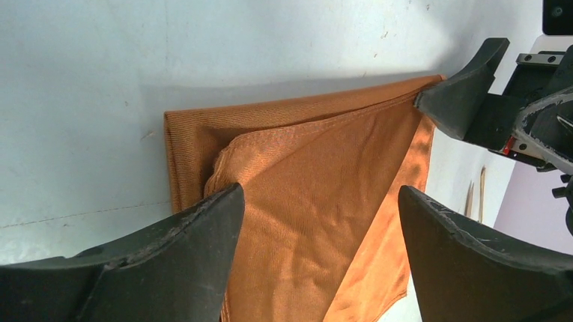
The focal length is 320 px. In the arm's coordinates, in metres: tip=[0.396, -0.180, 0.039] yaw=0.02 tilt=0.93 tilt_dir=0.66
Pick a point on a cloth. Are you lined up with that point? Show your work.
Cloth: pixel (323, 153)
Going straight down, the gripper lands at: (275, 175)
Gap right in the picture ≈ 0.036 m
Gap up in the picture ≈ 0.002 m
Picture right, in the arm's axes = (cos(yaw), sin(yaw)) = (cos(0.02), sin(0.02)) = (1.000, 0.020)
Picture up, in the arm's axes = (-sin(yaw), cos(yaw)) = (-0.020, 1.000)
Move = gap right × picture right + gap up × picture up = 0.036 × (1.000, 0.020) + 0.002 × (-0.020, 1.000) = (0.036, 0.003) m
Target = tip + move = (0.396, -0.180) + (0.036, 0.003) = (0.432, -0.177) m
Length of the move = √(0.036² + 0.003²) = 0.036 m
Lined up (within 0.02 m)? 0.036 ≥ 0.02, so no
